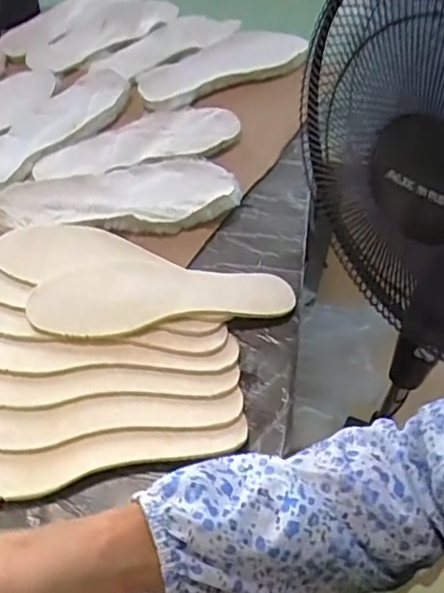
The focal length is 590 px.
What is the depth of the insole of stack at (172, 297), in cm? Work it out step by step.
Edges: (25, 312), (286, 281)
Physical size ≈ 27.9 cm
Size in pixels = √((286 − 25)² + (312 − 281)²) = 263 px
Depth = focal length × physical size ÷ size in pixels = 590 × 27.9 ÷ 263 = 62.6 cm
